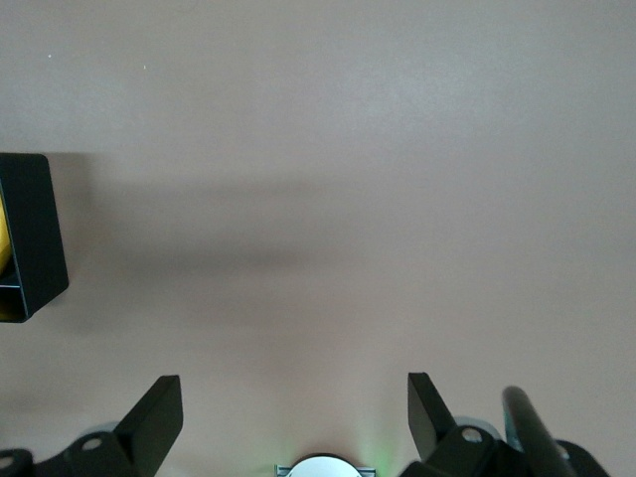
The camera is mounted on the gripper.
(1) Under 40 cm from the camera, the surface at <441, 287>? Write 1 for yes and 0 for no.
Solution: 0
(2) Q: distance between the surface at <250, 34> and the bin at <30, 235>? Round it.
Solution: 42 cm
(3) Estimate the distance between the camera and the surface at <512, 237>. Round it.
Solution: 57 cm
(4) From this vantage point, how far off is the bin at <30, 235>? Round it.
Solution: 54 cm
